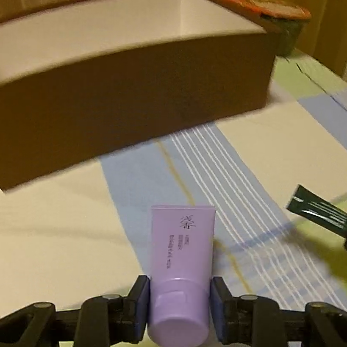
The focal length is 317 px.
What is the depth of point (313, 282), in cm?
24.5
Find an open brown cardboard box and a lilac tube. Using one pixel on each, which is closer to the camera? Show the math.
Open brown cardboard box: at (120, 105), depth ≈ 29.1 cm
Lilac tube: at (182, 250), depth ≈ 15.3 cm
Compare the depths: 15.3 < 29.1
Closer: lilac tube
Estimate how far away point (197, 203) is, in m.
0.294
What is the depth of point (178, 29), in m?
0.497
